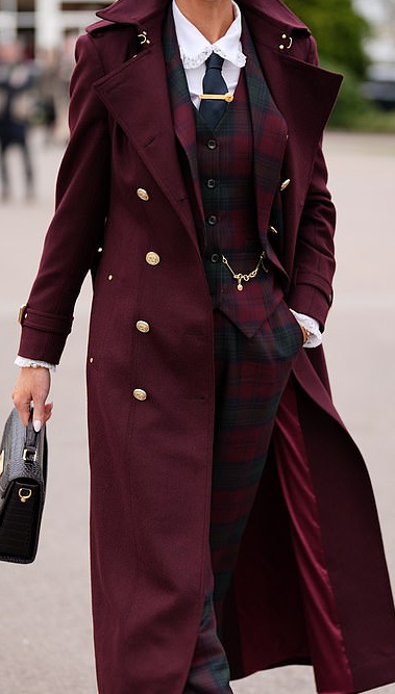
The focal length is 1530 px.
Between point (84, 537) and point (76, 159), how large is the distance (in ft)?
9.14

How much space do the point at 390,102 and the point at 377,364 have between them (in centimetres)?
3149

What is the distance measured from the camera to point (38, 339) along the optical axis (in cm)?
325

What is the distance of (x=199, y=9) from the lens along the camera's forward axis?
3129 mm

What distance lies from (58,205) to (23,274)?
8891 millimetres

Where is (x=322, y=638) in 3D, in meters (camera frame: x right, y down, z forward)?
(0.28, 0.64, 3.37)

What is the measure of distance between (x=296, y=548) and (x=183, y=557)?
36 cm

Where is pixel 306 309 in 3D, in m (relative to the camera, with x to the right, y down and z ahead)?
(0.23, -0.08, 3.27)

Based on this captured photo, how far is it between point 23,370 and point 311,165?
753 millimetres

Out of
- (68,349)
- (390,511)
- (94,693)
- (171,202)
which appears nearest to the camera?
(171,202)

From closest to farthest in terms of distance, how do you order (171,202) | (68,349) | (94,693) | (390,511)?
(171,202), (94,693), (390,511), (68,349)

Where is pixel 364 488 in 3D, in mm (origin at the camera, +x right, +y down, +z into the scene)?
(367, 312, 3370)

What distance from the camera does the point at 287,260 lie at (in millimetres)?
3270

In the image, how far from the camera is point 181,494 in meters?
3.09

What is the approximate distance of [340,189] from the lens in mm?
20729

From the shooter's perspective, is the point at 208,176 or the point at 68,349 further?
the point at 68,349

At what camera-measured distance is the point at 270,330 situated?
124 inches

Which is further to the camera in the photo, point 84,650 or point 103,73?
point 84,650

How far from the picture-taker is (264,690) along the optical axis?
173 inches

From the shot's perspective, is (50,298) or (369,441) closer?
(50,298)

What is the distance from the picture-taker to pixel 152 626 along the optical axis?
306 cm

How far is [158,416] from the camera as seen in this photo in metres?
3.09

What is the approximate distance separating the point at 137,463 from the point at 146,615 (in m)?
0.31
